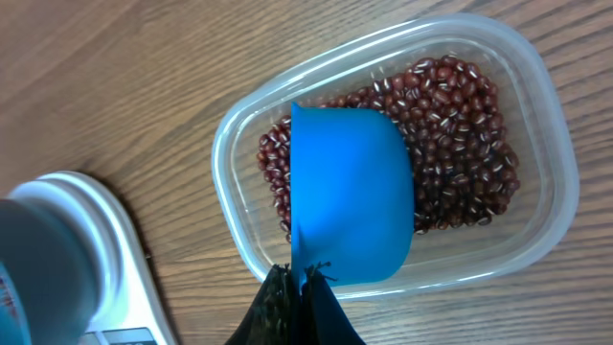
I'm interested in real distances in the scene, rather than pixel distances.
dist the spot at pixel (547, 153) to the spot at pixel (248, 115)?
0.133 meters
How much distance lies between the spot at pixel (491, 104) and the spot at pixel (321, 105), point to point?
0.087 meters
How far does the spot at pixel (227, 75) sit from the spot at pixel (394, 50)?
0.140 meters
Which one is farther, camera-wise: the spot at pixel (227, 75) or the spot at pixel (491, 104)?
the spot at pixel (227, 75)
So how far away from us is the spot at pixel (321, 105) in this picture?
0.183 meters
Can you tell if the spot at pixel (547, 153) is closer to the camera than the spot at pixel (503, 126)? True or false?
true
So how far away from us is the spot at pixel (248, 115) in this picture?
0.162 meters
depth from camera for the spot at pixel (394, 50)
0.140 meters
